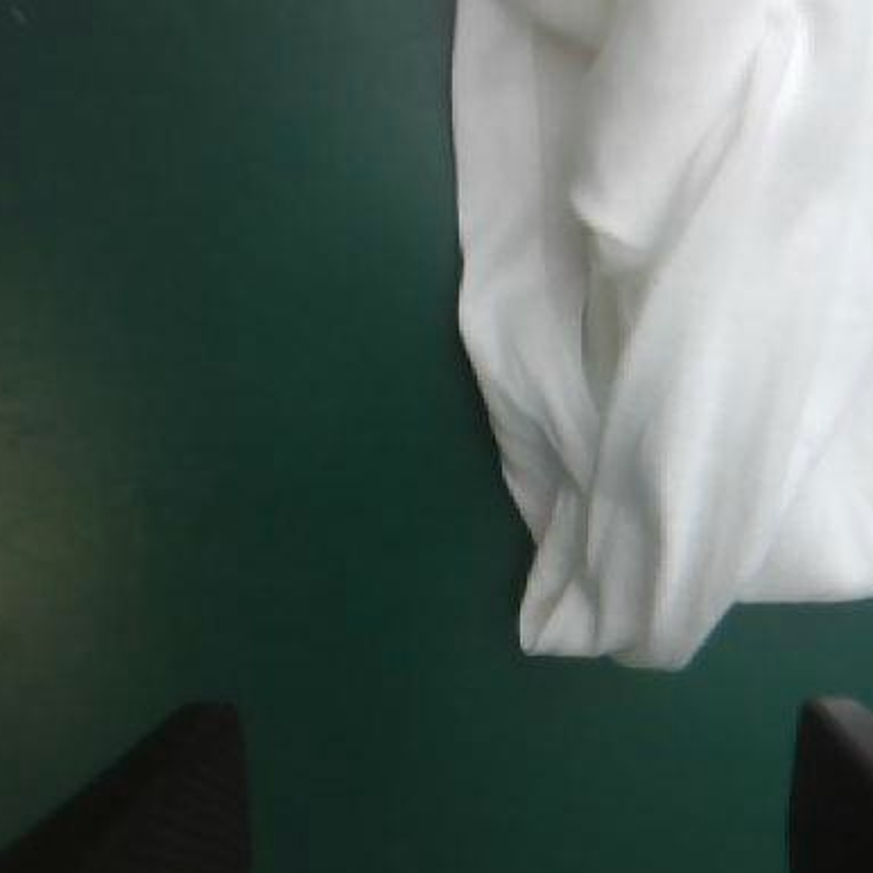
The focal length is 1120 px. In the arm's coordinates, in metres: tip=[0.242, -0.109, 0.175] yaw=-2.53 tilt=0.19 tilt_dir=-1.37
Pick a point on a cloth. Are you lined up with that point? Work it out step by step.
Cloth: pixel (856, 299)
Going straight down, the gripper lands at: (485, 552)
Gap right in the image ≈ 0.066 m
Gap up in the image ≈ 0.048 m
Image right, in the arm's axes = (cos(yaw), sin(yaw)) = (cos(-2.53), sin(-2.53)) = (-0.819, -0.574)
Image up, in the arm's axes = (-sin(yaw), cos(yaw)) = (0.574, -0.819)
Move = gap right * image right + gap up * image up = 0.066 * (-0.819, -0.574) + 0.048 * (0.574, -0.819) = (-0.027, -0.077) m
New position = tip + move = (0.242, -0.109) + (-0.027, -0.077) = (0.215, -0.186) m
Length of the move = sqrt((-0.027)^2 + (-0.077)^2) = 0.082 m
Lined up (within 0.02 m)? 0.082 >= 0.02, so no
